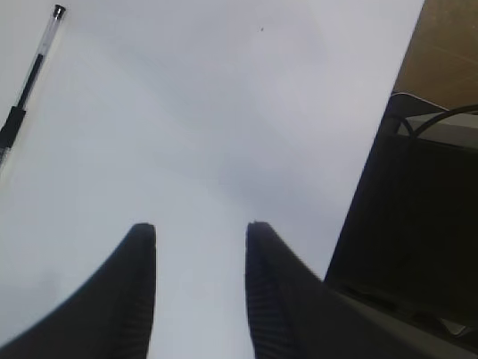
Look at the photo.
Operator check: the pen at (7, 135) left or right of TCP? left
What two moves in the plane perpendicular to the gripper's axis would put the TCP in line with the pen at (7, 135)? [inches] 5.5 to the left / 1.6 down
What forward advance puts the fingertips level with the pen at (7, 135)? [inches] 7.8
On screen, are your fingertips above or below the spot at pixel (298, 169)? below
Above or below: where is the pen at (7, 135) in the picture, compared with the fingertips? above
